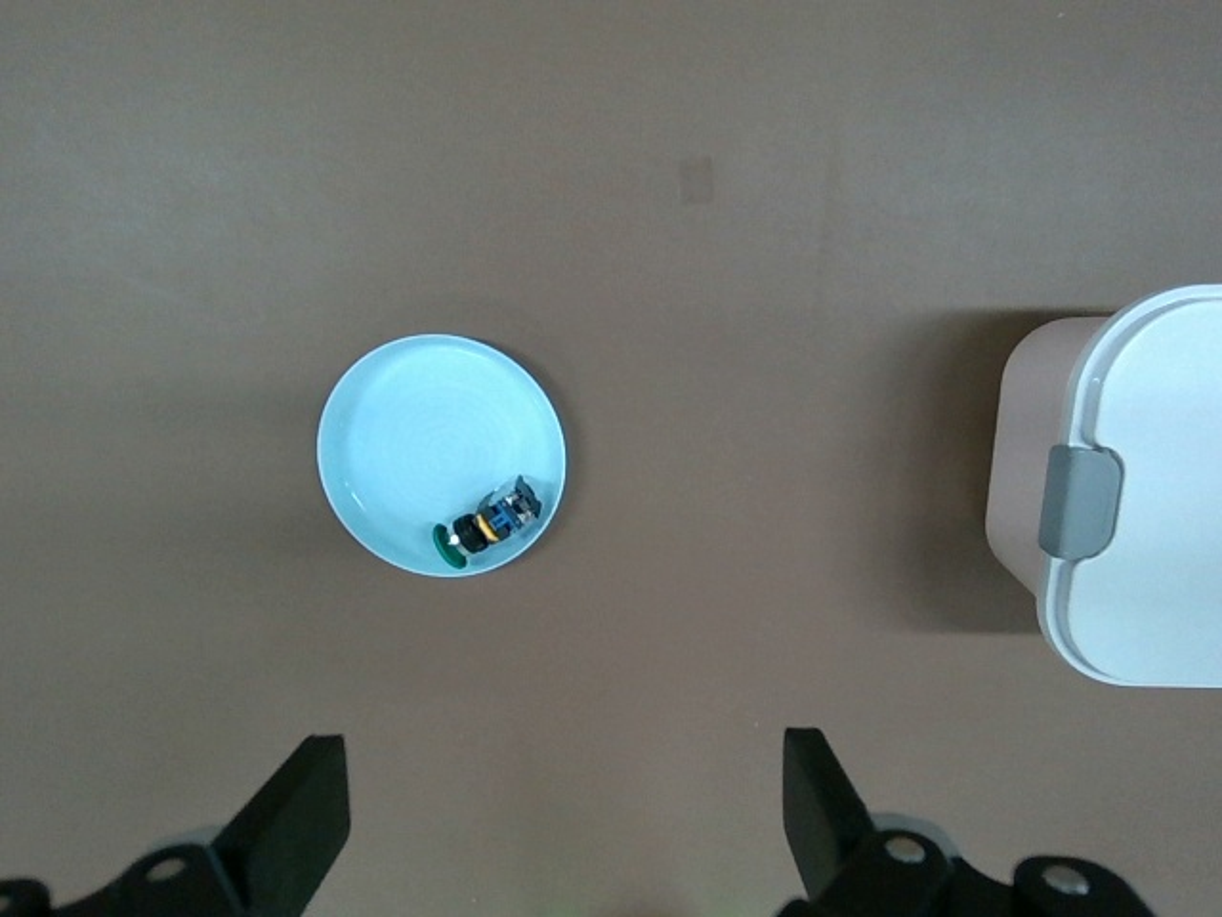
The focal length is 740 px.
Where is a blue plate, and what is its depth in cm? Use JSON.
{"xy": [434, 419], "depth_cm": 55.7}
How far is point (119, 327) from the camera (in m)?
0.544
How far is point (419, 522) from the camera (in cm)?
57.5
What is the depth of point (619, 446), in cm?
56.0
